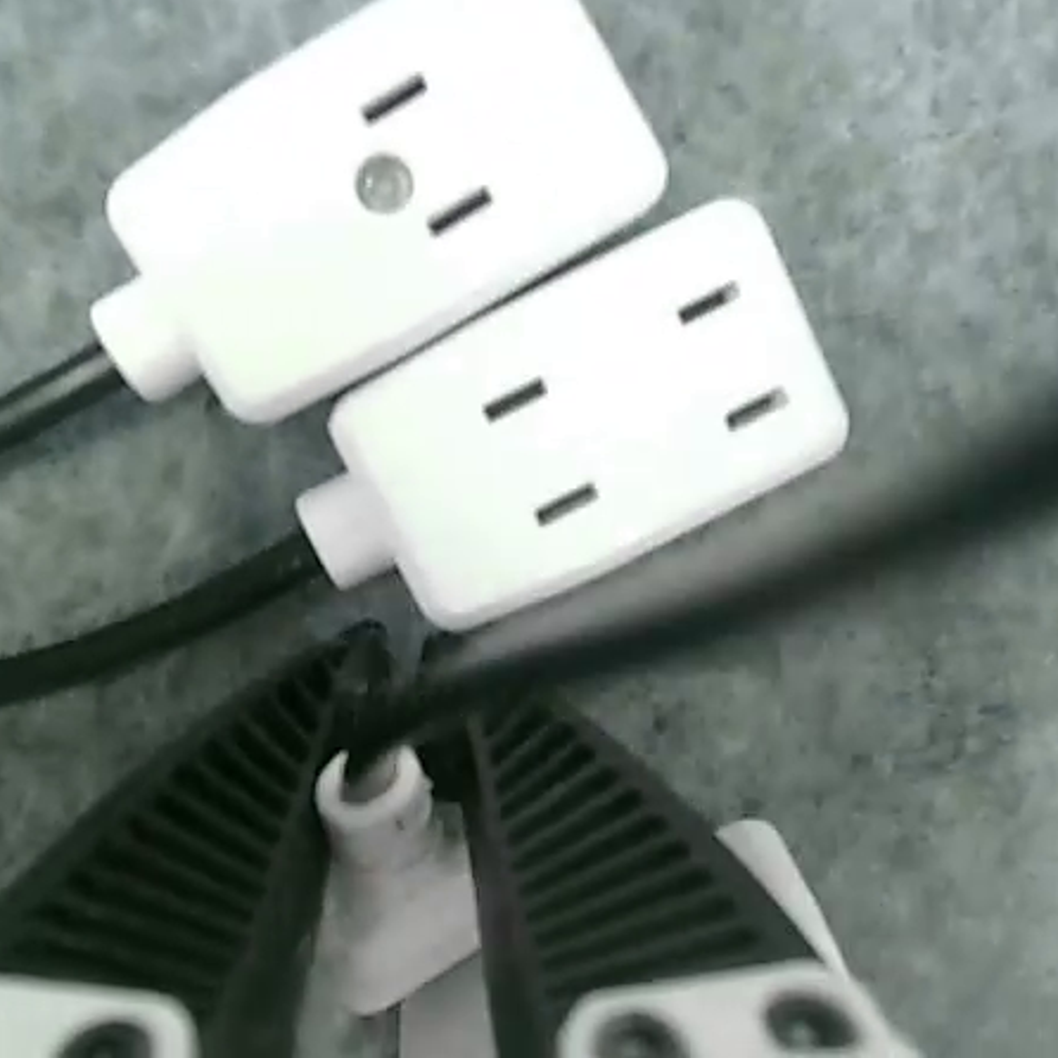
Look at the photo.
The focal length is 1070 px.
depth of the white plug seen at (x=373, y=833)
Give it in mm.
106
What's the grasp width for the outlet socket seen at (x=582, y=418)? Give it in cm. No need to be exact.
3
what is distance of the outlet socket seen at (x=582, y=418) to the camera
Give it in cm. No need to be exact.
11
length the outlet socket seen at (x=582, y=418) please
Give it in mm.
46
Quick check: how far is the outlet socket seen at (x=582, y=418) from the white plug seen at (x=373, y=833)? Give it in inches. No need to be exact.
2
